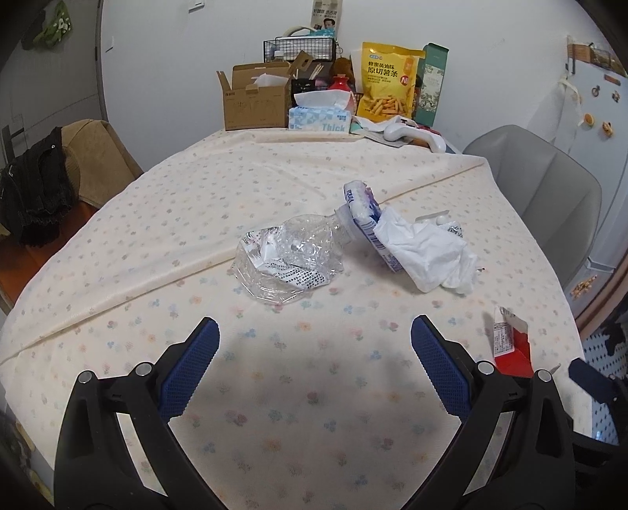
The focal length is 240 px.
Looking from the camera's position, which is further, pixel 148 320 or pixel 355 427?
pixel 148 320

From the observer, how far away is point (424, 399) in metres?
0.124

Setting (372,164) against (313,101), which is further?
(313,101)

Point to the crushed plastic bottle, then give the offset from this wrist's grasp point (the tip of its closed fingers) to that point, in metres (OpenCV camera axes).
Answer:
[289, 259], offset (-0.019, -0.029, 0.058)

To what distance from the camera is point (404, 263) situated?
165 millimetres

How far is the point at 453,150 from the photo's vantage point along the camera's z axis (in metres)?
0.560

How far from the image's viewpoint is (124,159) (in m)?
0.407

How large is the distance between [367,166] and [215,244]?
26.2 centimetres

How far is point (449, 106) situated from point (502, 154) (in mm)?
416

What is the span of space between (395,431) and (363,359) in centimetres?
5.5

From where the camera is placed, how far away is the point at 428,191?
33.4cm

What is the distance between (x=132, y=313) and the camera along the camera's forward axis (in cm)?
15.7

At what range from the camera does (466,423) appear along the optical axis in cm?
4.1

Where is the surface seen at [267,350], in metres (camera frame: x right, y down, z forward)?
(-0.031, 0.067, 0.150)

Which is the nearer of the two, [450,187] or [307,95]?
[450,187]

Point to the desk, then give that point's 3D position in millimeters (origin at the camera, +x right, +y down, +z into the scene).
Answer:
(157, 220), at (-192, -39, 251)

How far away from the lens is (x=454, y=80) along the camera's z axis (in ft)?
2.220

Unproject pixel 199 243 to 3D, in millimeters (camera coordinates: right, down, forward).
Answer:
(-113, -8, 222)

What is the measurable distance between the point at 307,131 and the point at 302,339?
1.408 feet
